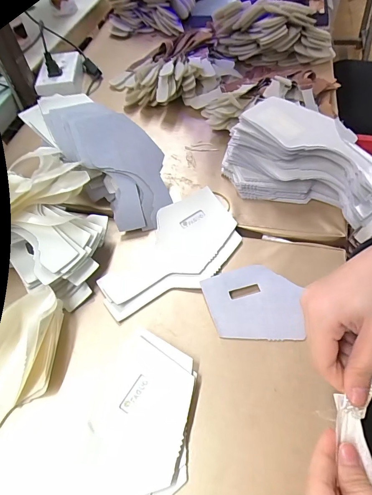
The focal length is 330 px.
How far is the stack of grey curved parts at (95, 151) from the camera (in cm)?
45.4
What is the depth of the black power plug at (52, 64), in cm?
59.4
